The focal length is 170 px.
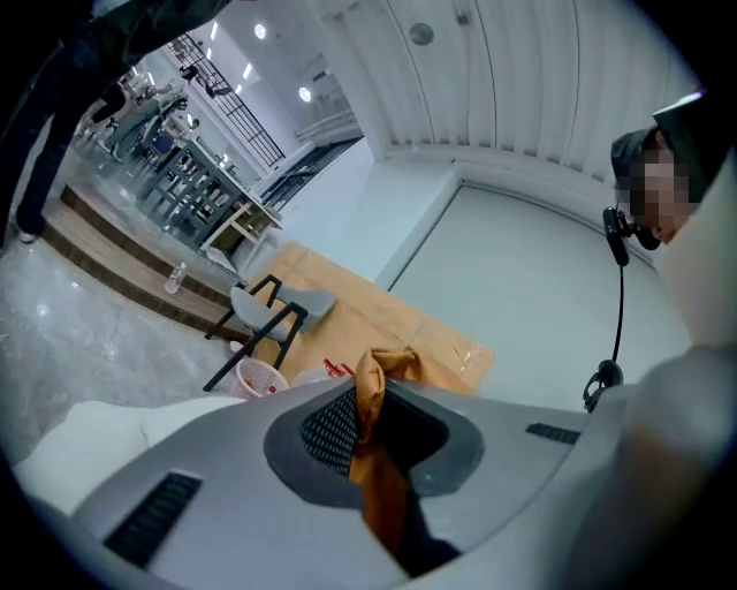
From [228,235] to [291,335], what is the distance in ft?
7.83

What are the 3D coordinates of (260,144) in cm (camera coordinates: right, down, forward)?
(-382.0, -528.6, 452.2)

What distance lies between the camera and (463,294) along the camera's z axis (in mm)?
1123

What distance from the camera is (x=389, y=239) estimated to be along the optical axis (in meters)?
1.32

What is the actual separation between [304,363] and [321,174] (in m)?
2.96

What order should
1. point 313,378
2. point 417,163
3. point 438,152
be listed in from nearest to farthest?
point 313,378 → point 438,152 → point 417,163

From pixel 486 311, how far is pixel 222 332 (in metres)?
1.84

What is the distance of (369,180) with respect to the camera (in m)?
1.91

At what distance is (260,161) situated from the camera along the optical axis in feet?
15.90

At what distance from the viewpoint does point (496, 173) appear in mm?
1263

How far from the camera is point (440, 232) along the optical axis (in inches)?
56.20

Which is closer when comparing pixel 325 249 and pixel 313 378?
pixel 313 378

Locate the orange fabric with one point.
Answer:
(375, 462)

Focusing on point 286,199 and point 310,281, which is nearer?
point 310,281

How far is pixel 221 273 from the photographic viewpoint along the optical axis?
1.41 m

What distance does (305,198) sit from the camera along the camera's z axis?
91.98 inches

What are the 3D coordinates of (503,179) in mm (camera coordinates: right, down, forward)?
(1324, -1095, 1252)

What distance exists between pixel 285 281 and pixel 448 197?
175.4cm
